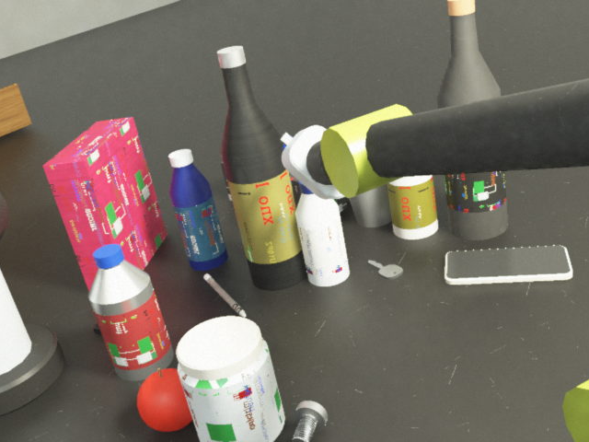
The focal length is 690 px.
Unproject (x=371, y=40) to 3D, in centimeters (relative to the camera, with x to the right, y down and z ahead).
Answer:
(22.6, -53.2, 204.8)

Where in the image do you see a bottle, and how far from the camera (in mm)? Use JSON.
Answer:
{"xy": [259, 182], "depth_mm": 820}

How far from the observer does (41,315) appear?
0.939 m

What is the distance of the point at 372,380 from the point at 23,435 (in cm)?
36.6

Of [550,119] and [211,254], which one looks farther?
[211,254]

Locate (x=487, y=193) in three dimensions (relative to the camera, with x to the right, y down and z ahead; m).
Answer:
(0.242, -0.034, 0.876)

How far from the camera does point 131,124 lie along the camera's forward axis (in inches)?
39.54

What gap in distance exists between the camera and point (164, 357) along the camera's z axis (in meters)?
0.776

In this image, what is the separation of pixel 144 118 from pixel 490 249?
3.614 feet

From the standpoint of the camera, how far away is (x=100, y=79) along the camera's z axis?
2.268 m

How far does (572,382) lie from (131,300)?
0.442 meters

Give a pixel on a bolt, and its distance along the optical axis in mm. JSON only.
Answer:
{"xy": [308, 421], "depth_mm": 631}

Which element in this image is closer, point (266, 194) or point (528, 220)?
point (266, 194)

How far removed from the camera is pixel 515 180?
3.421 ft

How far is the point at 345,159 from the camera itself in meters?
0.534

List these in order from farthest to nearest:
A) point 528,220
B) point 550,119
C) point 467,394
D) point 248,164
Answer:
point 528,220
point 248,164
point 467,394
point 550,119

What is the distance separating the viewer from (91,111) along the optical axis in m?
1.903

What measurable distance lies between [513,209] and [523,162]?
599 millimetres

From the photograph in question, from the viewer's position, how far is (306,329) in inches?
31.39
